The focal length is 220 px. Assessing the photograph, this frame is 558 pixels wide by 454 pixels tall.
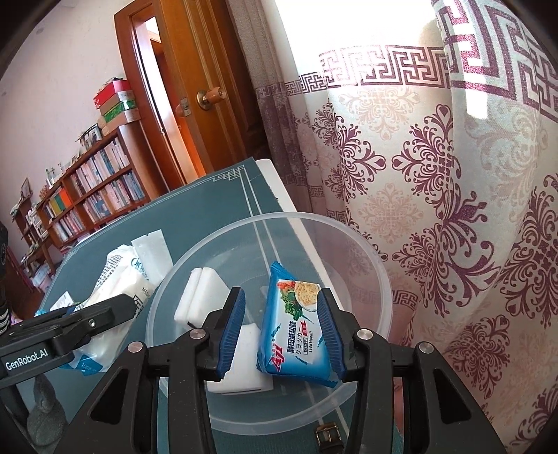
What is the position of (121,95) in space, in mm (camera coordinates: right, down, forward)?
(-958, -853, 811)

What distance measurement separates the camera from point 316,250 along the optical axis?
0.769 feet

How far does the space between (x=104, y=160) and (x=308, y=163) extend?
1.361 m

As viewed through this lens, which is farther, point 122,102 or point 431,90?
point 122,102

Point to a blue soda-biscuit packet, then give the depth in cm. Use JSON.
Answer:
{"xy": [296, 328], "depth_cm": 13.7}

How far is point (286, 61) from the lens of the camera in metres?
0.504

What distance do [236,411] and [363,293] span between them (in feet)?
0.466

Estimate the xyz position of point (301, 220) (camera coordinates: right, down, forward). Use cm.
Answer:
(2.5, -1.8, 23.9)

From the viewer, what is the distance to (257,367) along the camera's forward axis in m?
0.123

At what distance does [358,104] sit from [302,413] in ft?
0.917

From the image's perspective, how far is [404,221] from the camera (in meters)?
0.264

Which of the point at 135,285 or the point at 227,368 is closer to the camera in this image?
the point at 227,368

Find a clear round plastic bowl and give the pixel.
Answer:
(349, 231)

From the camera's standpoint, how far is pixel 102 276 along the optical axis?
125mm

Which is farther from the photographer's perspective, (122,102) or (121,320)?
(122,102)

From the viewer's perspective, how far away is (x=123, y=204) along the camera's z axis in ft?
4.038

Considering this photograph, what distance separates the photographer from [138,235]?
0.396 meters

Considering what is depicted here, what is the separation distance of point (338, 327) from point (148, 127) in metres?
1.539

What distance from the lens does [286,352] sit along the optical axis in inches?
4.80
